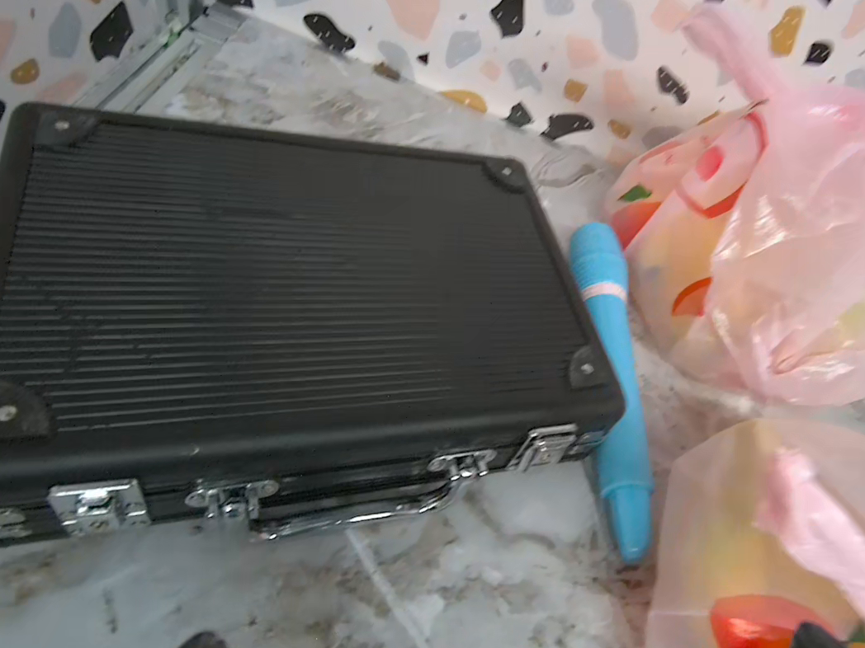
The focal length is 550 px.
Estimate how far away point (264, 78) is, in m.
0.44
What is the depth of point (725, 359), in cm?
36.6
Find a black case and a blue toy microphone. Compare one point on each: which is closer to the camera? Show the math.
Black case: at (271, 330), depth ≈ 25.3 cm
Blue toy microphone: at (624, 467), depth ≈ 31.8 cm
Compare the depths: 25.3 < 31.8
Closer to the camera: black case
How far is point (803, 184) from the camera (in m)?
0.33
